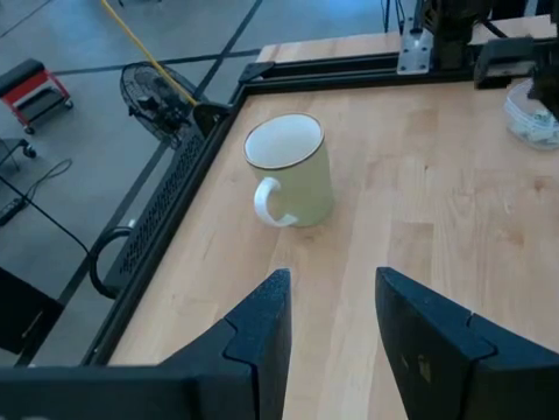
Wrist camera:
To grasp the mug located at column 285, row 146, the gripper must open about 3.3 inches.
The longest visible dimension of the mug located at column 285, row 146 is 5.4 inches.
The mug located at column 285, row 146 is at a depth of 16.5 inches.
